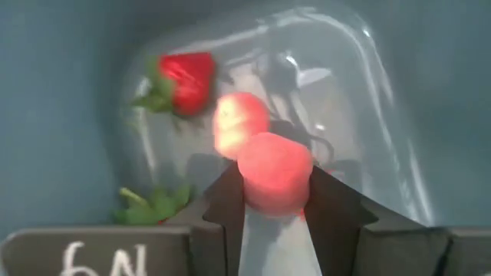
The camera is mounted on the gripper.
required jaw opening for the strawberry at pixel <179, 76>	1.2 inches.
